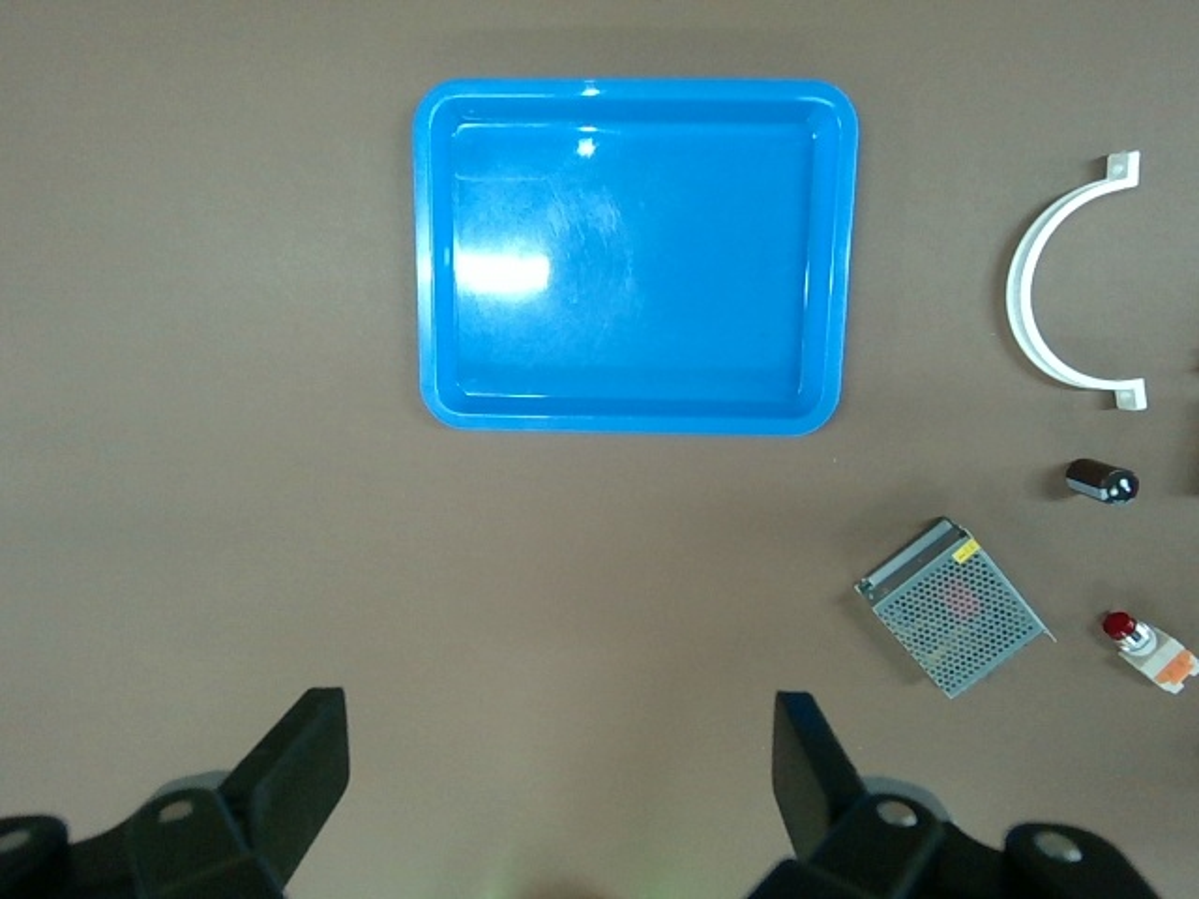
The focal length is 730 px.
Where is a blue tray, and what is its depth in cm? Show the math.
Position in the image: (634, 242)
Edges: (416, 257), (847, 257)
Span in the image = 847 − 416 = 431 px
Real span ≈ 33.4 cm
Distance = focal length × real span / span in the image = 730 × 33.4 / 431 = 56.6 cm
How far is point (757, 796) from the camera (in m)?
0.673
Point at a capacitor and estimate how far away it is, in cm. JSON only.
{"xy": [1113, 486], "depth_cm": 56.0}
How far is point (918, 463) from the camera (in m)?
0.610
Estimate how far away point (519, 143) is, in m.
0.571
